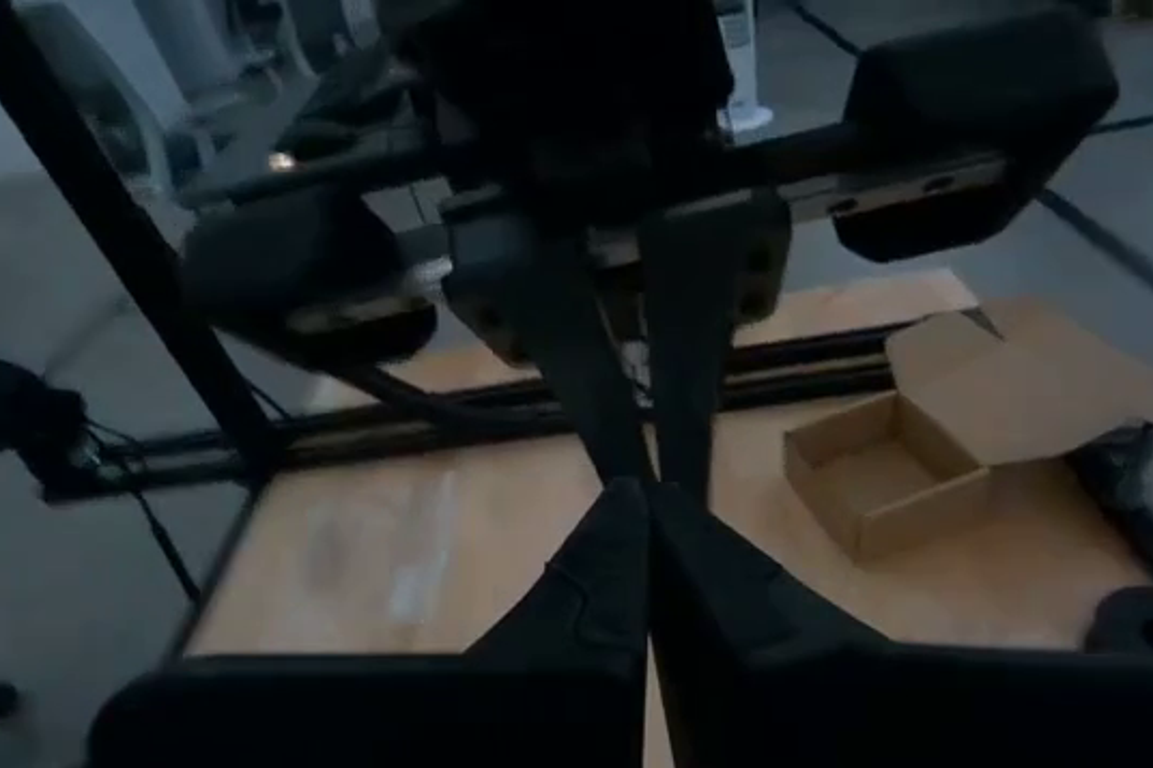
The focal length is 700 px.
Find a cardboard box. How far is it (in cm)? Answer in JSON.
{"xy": [1018, 386], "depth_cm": 52.3}
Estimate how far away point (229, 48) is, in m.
3.697
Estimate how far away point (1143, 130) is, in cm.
231.7
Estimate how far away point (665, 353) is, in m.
0.143
